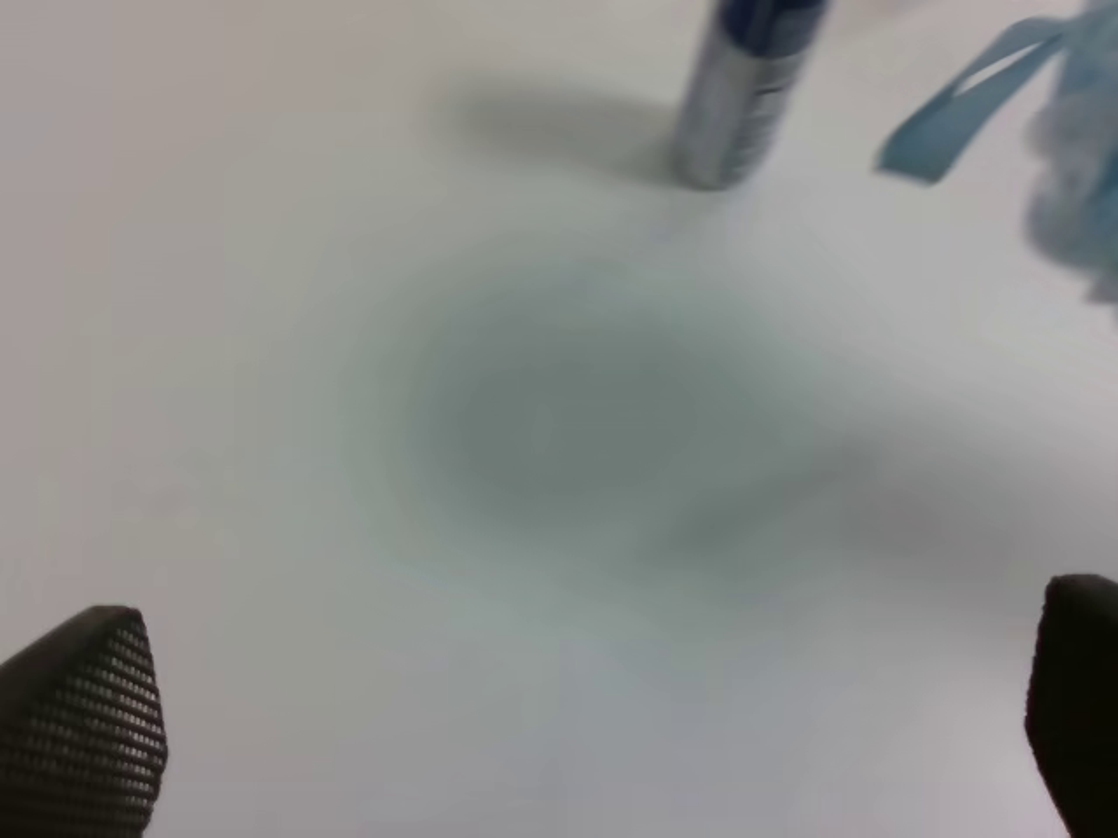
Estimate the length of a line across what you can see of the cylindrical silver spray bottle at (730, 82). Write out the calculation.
Real span ≈ 4.5 cm
Edges: (695, 68), (785, 104)
Apparent span = √((785 − 695)² + (104 − 68)²) = 97 px
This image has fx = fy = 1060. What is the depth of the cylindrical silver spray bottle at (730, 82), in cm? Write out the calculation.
Depth = focal length × real span ÷ apparent span = 1060 × 4.5 ÷ 97 = 49.2 cm
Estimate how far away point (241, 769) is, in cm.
42.8
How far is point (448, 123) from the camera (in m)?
0.545
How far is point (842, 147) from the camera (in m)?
0.568
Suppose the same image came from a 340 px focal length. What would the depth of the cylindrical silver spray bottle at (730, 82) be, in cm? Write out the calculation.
Depth = focal length × real span ÷ apparent span = 340 × 4.5 ÷ 97 = 15.8 cm
